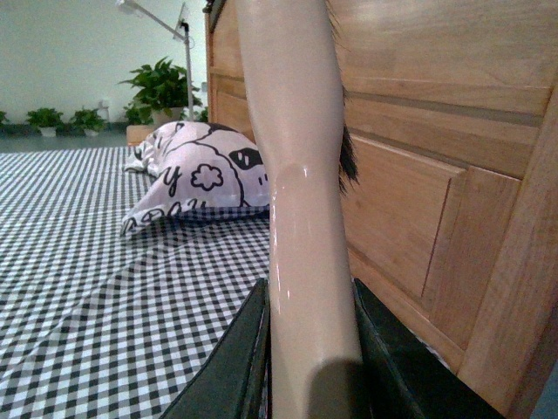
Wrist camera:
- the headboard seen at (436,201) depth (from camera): 460 millimetres
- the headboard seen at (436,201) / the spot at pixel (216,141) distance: 518 millimetres
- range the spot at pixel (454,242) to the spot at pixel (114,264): 560 millimetres
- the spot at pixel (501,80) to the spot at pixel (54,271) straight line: 712 millimetres
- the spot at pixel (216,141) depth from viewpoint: 807 millimetres
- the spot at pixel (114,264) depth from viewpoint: 630 millimetres
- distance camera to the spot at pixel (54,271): 599 millimetres
